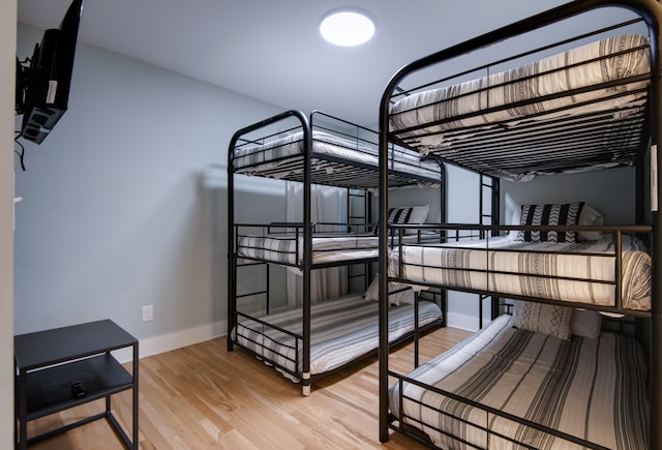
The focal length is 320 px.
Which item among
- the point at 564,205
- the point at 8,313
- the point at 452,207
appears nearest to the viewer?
the point at 8,313

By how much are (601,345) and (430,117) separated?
1.83 m

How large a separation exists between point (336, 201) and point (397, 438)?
2552 mm

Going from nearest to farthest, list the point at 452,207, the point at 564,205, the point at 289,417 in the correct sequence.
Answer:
the point at 289,417 < the point at 564,205 < the point at 452,207

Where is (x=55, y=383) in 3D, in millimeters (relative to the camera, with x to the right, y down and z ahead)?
(-1146, 658, 1337)

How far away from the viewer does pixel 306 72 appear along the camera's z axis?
2.47m

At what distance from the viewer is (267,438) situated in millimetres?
1505

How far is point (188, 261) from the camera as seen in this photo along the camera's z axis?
2.62 metres

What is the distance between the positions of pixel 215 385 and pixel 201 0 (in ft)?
7.14

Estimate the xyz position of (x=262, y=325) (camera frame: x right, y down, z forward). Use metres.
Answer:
(-0.52, 0.76, 2.44)

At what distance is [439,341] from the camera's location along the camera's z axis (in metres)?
2.73

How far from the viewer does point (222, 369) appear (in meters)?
2.19

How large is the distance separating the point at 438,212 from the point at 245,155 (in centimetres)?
199

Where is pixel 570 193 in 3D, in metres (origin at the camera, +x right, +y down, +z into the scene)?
(1.86, -0.24, 2.49)

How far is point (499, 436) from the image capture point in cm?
117

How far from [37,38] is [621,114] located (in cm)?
302

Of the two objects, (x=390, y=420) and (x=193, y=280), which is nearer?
(x=390, y=420)

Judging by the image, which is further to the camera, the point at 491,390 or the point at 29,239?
the point at 29,239

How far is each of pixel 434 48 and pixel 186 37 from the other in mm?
1605

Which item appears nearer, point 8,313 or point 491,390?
point 8,313

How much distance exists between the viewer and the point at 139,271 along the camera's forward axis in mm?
2367

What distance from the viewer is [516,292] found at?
1.12m

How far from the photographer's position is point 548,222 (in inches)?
89.6
